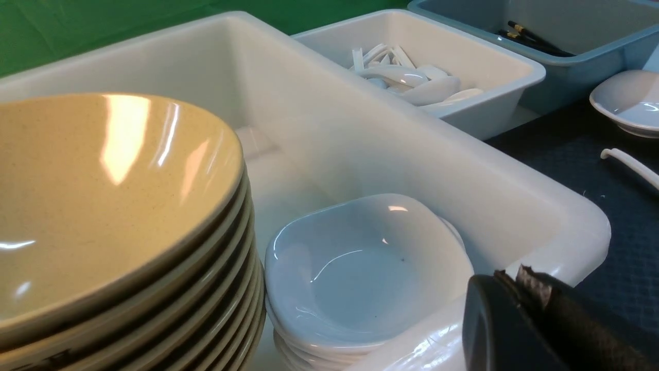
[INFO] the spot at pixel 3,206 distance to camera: 0.296 metres
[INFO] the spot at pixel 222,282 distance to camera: 0.228 metres
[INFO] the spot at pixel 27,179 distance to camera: 0.306 metres
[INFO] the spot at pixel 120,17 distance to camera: 0.550 metres
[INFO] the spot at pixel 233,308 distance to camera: 0.237 metres
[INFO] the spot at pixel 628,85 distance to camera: 0.586 metres
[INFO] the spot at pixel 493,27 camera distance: 0.795 metres
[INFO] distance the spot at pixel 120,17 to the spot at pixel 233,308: 0.456 metres
